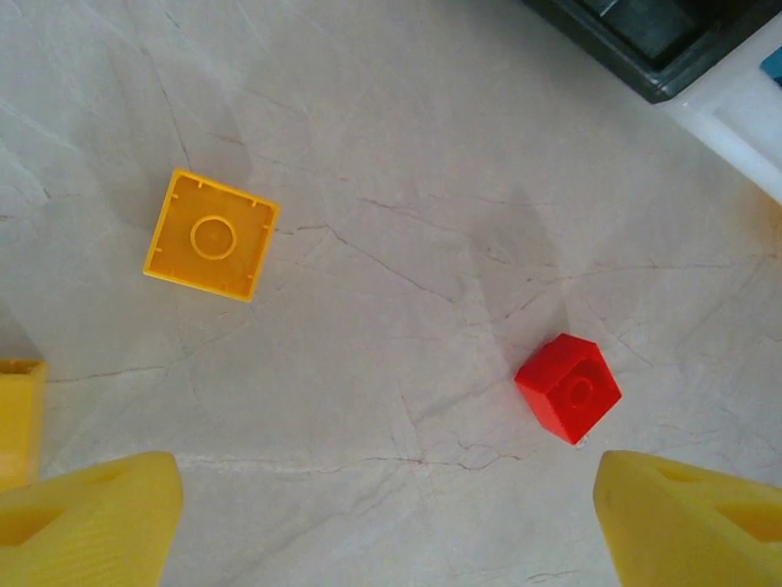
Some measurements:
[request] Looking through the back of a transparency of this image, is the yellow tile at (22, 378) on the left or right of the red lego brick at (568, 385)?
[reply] Right.
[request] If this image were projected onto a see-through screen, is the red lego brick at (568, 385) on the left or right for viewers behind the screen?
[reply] Left.
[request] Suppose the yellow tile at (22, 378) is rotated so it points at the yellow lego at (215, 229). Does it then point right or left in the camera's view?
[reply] Right.
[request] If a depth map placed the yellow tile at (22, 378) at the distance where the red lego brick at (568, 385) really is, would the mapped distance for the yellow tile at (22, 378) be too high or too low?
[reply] Too high.
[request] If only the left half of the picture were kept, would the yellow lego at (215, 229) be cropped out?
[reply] No.
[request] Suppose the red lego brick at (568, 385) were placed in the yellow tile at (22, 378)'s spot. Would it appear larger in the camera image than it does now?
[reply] Yes.
